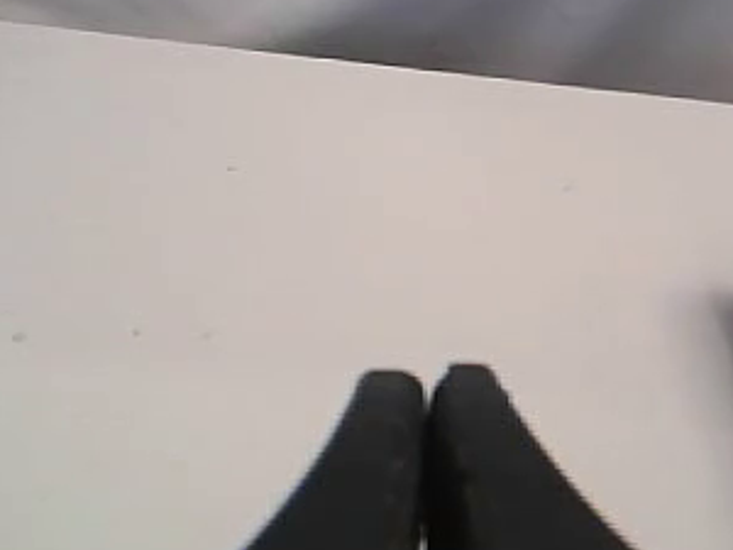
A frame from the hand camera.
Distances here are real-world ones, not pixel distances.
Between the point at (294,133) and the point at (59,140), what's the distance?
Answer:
Roughly 11.2 centimetres in a straight line.
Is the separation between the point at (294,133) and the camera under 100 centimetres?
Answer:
Yes
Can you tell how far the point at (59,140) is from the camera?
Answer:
Around 57.5 centimetres.
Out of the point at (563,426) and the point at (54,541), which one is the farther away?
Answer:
The point at (563,426) is more distant.
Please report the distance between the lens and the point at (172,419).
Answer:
About 41.7 centimetres.
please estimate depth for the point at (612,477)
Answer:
That's 40.5 centimetres.
